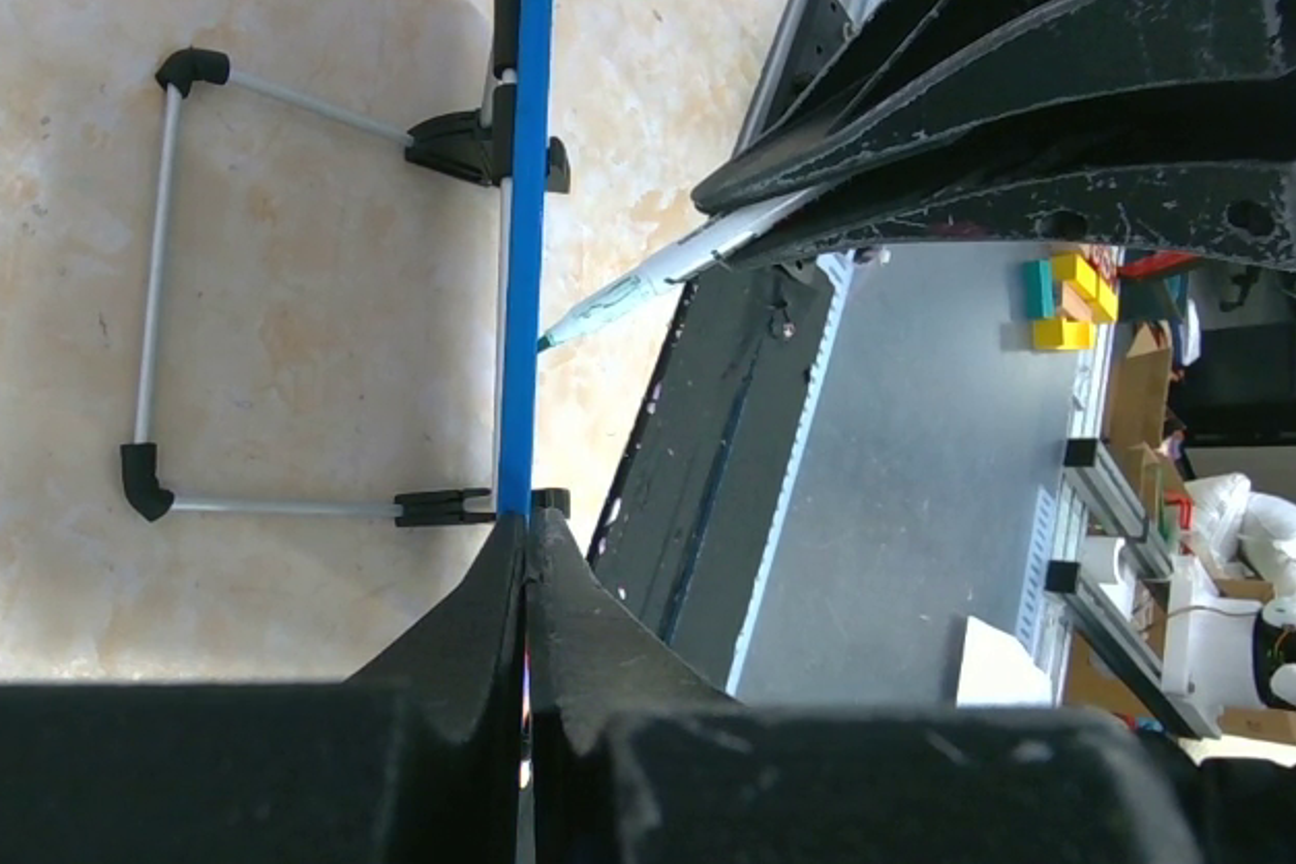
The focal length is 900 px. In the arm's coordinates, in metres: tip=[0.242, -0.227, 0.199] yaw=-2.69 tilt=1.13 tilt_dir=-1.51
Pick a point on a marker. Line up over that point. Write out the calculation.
Marker: at (730, 230)
Spot straight below the gripper: (173, 527)
Offset right in the picture: about 0.072 m
Offset up in the picture: about 0.072 m
Picture right, in the arm's axes = (cos(yaw), sin(yaw)) = (cos(-2.69), sin(-2.69)) = (-0.900, -0.436)
Picture up, in the arm's axes = (-sin(yaw), cos(yaw)) = (0.436, -0.900)
Move = offset right * picture right + offset up * picture up = 0.072 * (-0.900, -0.436) + 0.072 * (0.436, -0.900) = (-0.033, -0.096) m
Goal = tip + move = (0.242, -0.227) + (-0.033, -0.096) = (0.209, -0.323) m
Length of the move = sqrt((-0.033)^2 + (-0.096)^2) = 0.102 m
Already lined up (within 0.02 m)? 0.102 >= 0.02, so no
